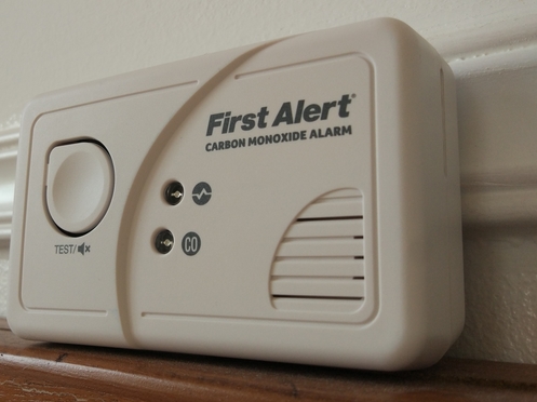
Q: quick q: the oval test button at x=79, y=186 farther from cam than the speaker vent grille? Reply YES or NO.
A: YES
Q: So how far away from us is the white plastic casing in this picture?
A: 21.0 centimeters
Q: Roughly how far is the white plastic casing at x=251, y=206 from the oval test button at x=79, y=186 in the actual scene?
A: 5.9 centimeters
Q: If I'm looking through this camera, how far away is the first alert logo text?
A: 21.1 centimeters
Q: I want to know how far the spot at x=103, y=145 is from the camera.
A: 24.1 centimeters
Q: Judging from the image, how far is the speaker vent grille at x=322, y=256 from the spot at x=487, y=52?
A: 7.9 centimeters
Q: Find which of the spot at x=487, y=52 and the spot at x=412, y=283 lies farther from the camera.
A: the spot at x=487, y=52
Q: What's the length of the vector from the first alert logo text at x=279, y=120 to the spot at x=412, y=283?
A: 5.2 centimeters
